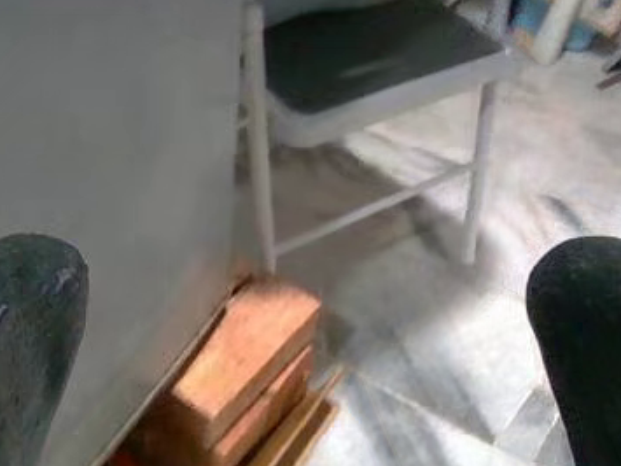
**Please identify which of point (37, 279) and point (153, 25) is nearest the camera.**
point (37, 279)

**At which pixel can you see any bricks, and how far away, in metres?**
(238, 370), 0.760 metres

